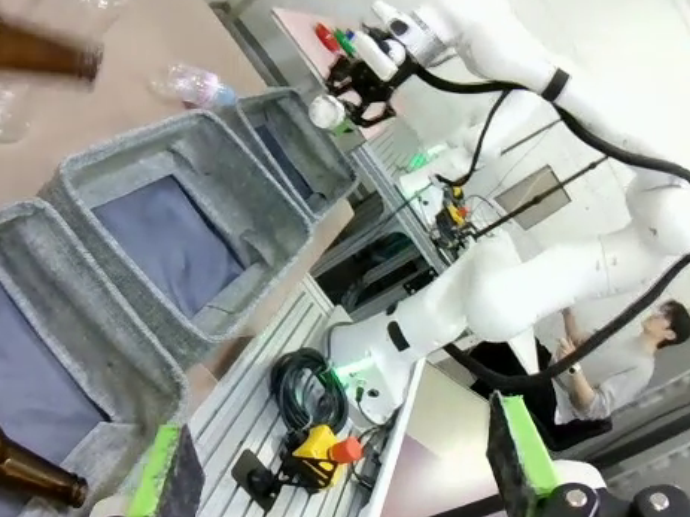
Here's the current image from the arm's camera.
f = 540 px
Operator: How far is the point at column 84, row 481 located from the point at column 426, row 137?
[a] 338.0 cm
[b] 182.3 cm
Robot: a
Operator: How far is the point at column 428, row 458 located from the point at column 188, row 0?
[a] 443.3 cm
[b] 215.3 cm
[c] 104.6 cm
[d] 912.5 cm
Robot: c
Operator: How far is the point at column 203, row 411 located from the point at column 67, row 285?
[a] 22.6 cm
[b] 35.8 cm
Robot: b
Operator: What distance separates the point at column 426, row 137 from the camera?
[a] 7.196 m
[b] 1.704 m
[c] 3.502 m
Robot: c
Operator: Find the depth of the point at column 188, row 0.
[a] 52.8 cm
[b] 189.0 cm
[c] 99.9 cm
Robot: c
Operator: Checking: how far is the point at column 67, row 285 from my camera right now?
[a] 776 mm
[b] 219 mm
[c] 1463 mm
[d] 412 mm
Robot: d
